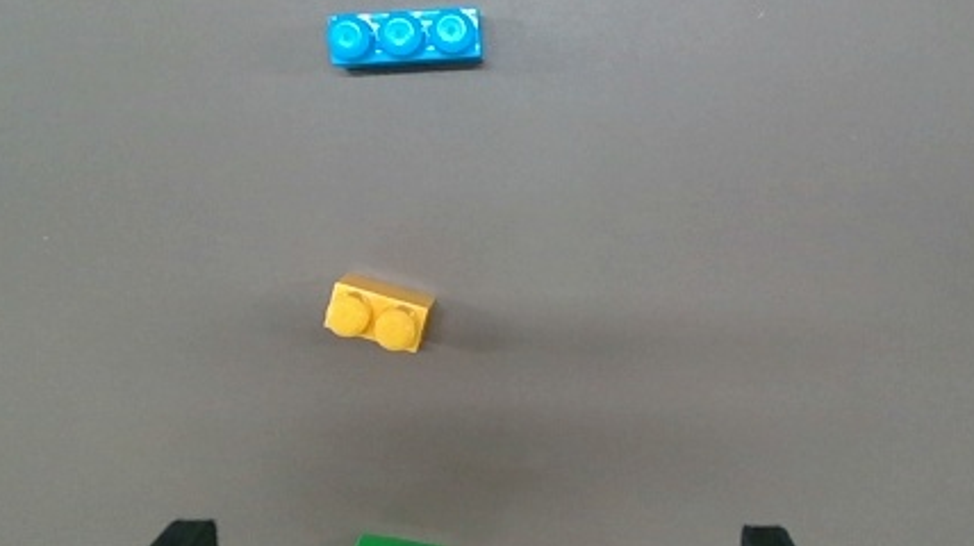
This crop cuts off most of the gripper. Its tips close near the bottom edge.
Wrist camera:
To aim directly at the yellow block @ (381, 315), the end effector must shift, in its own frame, down.
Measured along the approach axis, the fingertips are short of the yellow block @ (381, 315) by 39.5 centimeters.
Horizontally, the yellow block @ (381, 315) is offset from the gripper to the left.
